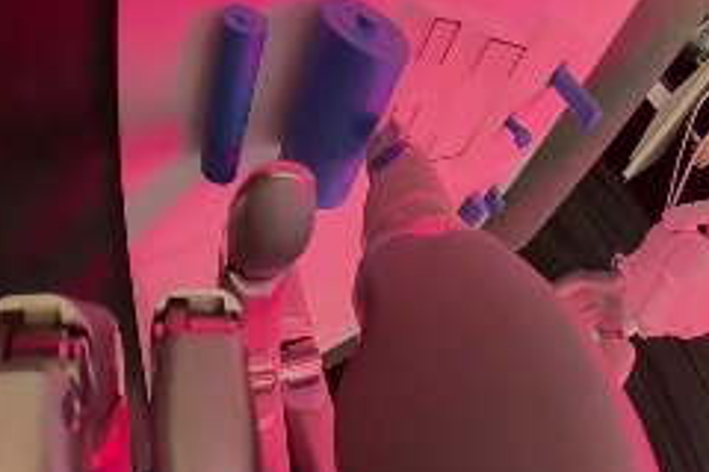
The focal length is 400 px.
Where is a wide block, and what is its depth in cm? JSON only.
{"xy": [350, 87], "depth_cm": 11.9}
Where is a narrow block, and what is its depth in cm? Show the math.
Pixel: (231, 92)
Opposite edges: (220, 184), (243, 6)
Span in pixels = sqrt((243 - 220)^2 + (184 - 6)^2) = 179 px
Physical span ≈ 5.0 cm
Depth = focal length * physical span / span in pixels = 400 * 5.0 / 179 = 11.2 cm
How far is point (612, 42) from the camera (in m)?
0.313
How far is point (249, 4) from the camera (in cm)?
10.8
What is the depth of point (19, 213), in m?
0.103
